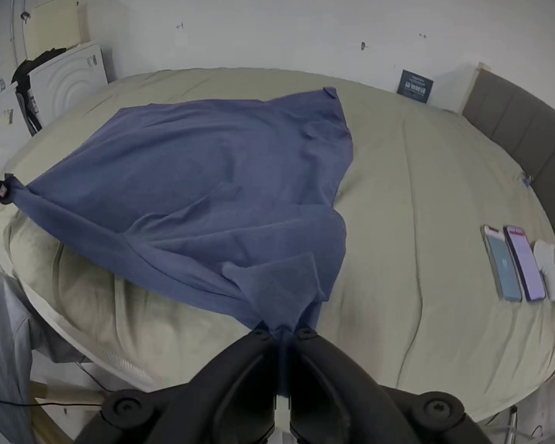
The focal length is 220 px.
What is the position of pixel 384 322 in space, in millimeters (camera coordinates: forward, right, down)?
(184, 106, 100)

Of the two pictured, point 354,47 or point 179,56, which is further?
point 179,56

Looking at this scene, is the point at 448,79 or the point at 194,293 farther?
the point at 448,79

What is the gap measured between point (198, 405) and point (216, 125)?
1.301 feet

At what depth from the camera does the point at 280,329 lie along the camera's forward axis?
10.0 centimetres

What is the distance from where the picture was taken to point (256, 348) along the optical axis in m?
0.08

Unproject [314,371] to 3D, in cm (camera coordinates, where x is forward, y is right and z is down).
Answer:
(6.5, 1.3, 5.3)

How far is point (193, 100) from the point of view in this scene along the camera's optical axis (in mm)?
521

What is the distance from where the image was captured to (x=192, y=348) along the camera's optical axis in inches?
6.49

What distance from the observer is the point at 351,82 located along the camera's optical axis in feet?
2.62

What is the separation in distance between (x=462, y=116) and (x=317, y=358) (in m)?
1.20

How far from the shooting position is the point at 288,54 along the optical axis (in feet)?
2.87

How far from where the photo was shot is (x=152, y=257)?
171 mm

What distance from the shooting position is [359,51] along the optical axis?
2.578ft

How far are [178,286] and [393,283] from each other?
0.22 m

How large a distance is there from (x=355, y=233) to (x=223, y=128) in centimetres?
28.4

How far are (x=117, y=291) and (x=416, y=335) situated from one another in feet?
1.05

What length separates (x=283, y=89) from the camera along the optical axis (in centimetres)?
59.9

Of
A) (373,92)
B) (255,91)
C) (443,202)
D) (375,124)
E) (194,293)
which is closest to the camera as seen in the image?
(194,293)

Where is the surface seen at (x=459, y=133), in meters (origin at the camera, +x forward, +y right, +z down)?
(0.526, 0.615, -0.311)

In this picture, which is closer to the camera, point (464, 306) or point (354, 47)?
point (464, 306)

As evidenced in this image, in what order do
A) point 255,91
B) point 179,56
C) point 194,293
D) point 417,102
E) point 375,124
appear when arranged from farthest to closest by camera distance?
1. point 179,56
2. point 417,102
3. point 255,91
4. point 375,124
5. point 194,293

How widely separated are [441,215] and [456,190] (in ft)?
0.35
